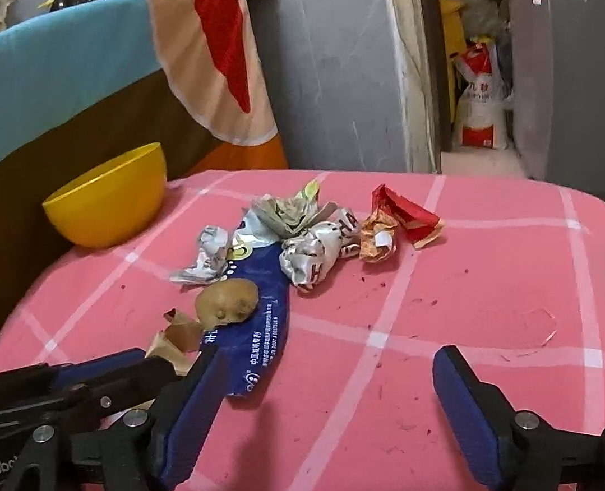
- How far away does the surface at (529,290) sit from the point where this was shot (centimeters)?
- 14.1 cm.
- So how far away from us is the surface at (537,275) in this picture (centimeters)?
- 14.5 cm.
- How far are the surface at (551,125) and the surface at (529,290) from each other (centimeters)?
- 87.7 cm.
